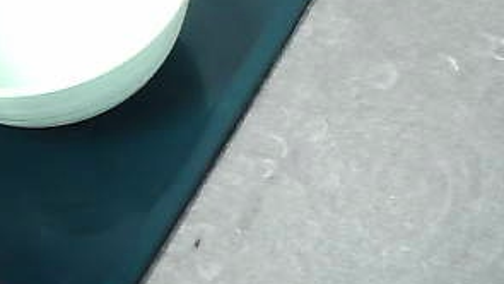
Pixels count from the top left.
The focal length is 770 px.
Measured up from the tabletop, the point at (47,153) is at 0.0 in.
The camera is 11.3 in above the tabletop.
